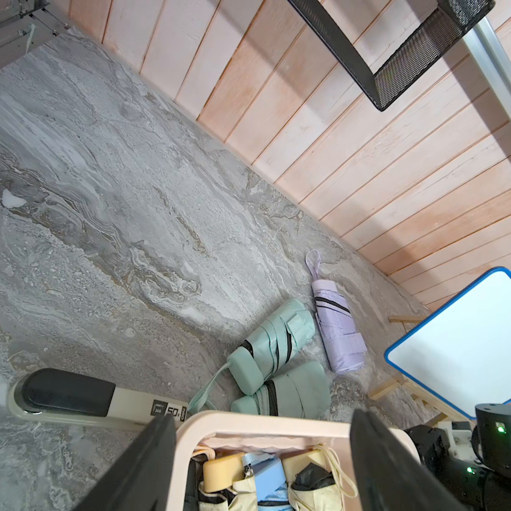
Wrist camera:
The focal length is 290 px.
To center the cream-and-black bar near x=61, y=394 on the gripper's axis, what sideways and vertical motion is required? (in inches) 6 to the left, 4 down
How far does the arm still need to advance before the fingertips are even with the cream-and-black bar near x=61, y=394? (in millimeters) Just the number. 93
